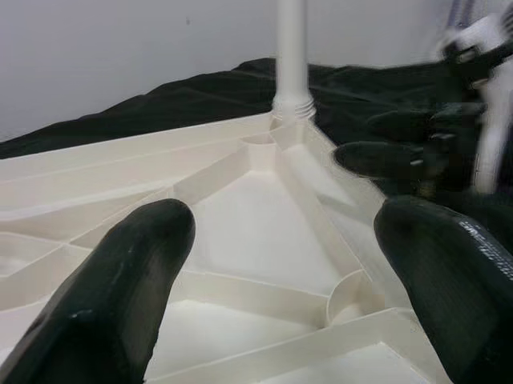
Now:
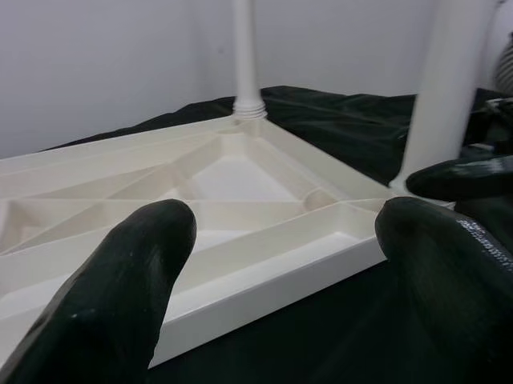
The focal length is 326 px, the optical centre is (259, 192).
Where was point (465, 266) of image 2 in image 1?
on the gripper
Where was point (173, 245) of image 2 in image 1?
on the gripper
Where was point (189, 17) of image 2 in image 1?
out of view
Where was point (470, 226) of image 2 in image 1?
on the gripper
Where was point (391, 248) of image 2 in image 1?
on the gripper
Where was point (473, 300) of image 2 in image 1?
on the gripper
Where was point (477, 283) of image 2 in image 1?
on the gripper
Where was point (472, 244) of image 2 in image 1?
on the gripper
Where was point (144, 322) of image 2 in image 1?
on the gripper
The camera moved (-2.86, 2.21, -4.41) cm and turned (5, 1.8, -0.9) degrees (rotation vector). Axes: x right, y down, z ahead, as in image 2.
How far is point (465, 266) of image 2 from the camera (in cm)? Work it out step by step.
Same point in image 1: it moves with the camera, so can't triangulate
Depth ≈ 6.6 cm
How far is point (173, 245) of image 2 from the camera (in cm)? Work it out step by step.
Same point in image 1: it moves with the camera, so can't triangulate
Depth ≈ 8.4 cm
